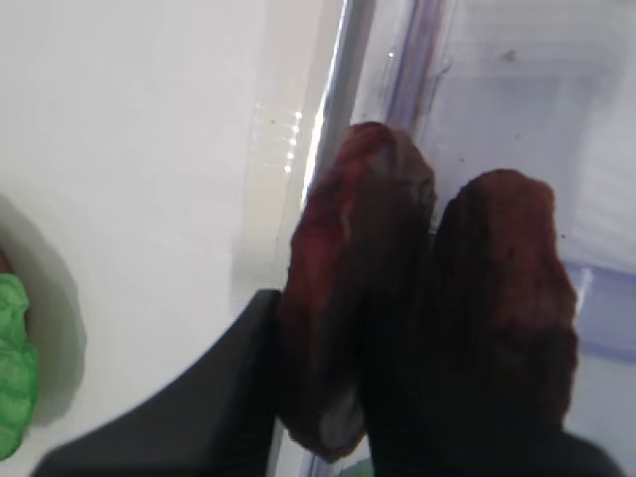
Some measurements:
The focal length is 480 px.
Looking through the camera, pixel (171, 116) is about 17.6 centimetres away.
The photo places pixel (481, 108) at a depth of 16.9 centimetres.
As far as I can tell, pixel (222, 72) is 17.2 centimetres from the camera.
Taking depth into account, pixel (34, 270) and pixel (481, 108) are 18.0 centimetres apart.
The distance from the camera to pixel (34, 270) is 19.2 centimetres.
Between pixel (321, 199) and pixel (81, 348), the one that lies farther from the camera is pixel (81, 348).
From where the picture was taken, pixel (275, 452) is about 20.2 centimetres away.
